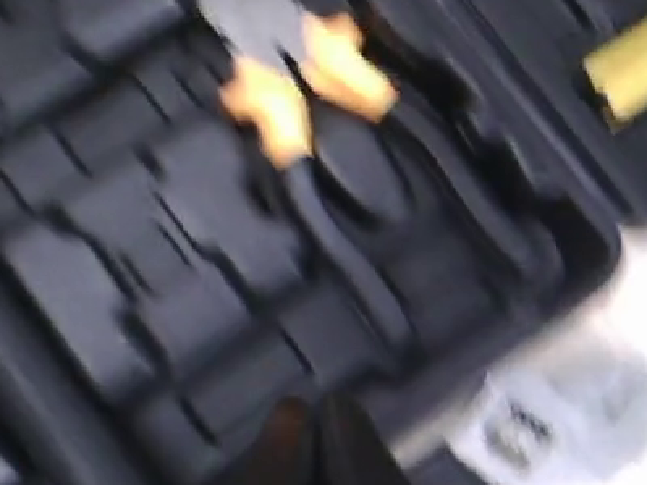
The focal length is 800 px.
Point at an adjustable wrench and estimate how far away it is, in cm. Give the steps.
Location: (555, 417)
Edge pixels: (530, 363), (581, 482)
Span in the image = √((581 − 530)² + (482 − 363)²) = 129 px
Actual span ≈ 3.7 cm
Distance = focal length × actual span ÷ span in the image = 800 × 3.7 ÷ 129 = 22.9 cm
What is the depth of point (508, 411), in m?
0.23
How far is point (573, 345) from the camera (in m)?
0.24
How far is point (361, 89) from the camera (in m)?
0.23
